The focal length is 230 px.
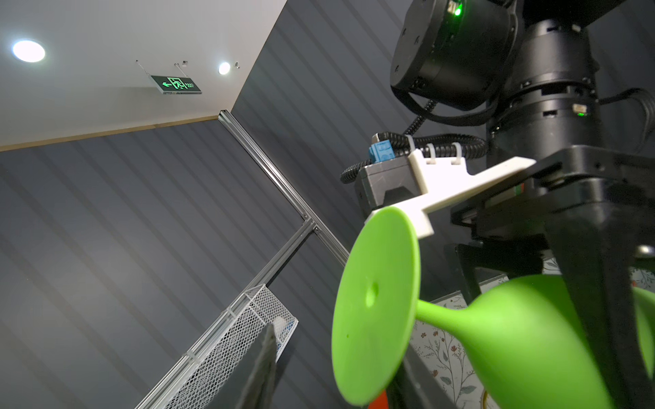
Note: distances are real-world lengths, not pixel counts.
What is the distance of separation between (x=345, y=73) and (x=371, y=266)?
0.651 meters

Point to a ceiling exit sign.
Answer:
(176, 84)

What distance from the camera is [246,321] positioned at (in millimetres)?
419

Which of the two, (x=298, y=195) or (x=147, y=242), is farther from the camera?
(x=298, y=195)

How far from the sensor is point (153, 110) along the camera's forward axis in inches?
23.06

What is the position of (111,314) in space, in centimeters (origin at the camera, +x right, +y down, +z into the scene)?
(-37.5, 17.6, 39.5)

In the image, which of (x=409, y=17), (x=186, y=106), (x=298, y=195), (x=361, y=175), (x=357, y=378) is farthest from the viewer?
(x=298, y=195)

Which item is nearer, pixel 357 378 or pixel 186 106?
pixel 357 378

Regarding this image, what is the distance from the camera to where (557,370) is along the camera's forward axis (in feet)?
0.290

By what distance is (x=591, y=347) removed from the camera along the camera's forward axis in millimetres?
86

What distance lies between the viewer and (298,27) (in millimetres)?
640

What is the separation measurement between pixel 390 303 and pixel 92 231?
586 mm

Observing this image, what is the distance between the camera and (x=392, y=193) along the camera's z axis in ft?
0.408

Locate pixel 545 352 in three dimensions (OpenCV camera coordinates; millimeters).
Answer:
(87, 55, 92)

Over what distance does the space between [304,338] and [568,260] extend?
63.4cm

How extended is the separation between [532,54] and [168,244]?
630mm

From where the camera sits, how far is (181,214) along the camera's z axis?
562mm

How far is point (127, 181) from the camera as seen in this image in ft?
1.696
